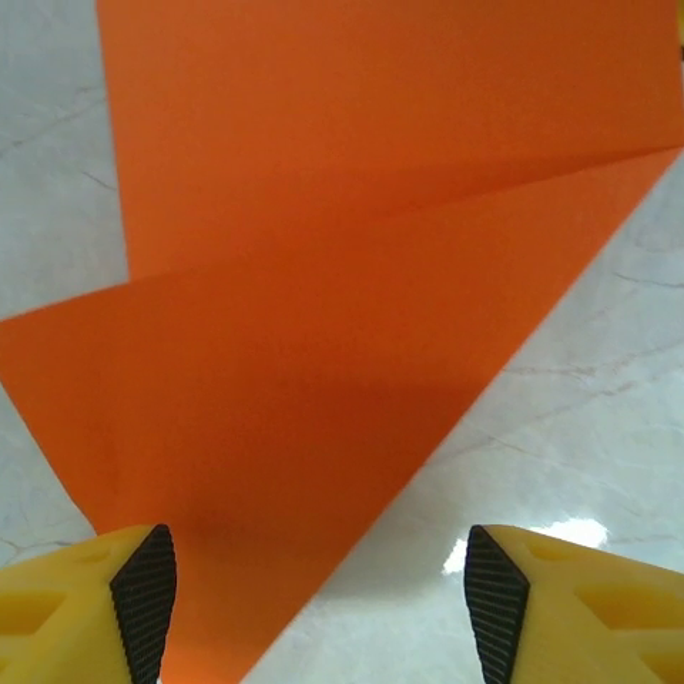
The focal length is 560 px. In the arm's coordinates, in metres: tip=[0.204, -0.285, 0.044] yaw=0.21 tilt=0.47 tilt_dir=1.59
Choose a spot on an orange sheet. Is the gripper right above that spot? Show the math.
Orange sheet: at (368, 185)
Going straight down, the gripper lands at: (305, 509)
Error right in the image: about 0.013 m
Error up in the image: about 0.068 m
Image right, in the arm's axes = (cos(yaw), sin(yaw)) = (cos(0.21), sin(0.21)) = (0.978, 0.208)
Image up, in the arm's axes = (-sin(yaw), cos(yaw)) = (-0.208, 0.978)
Move = error right * image right + error up * image up = 0.013 * (0.978, 0.208) + 0.068 * (-0.208, 0.978) = (-0.001, 0.069) m
New position = tip + move = (0.204, -0.285) + (-0.001, 0.069) = (0.203, -0.216) m
Distance to move = sqrt((-0.001)^2 + 0.069^2) = 0.069 m
Lined up (within 0.02 m)? 0.069 >= 0.02, so no
